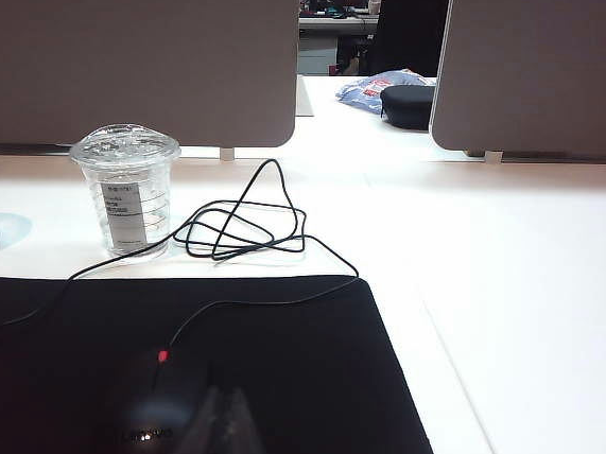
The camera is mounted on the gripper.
Hey, is the lid at x=116, y=146 within 36 inches of your fingertips right now?
[A] Yes
[B] No
Answer:
A
Looking at the image, how far left or right of the fingertips is the white sticker?
[A] right 5.2 inches
[B] left 5.2 inches
Answer:
B
How far ahead along the tool axis is the white sticker from the TCP?
[A] 27.3 inches
[B] 12.2 inches
[C] 18.3 inches
[D] 8.2 inches
Answer:
B
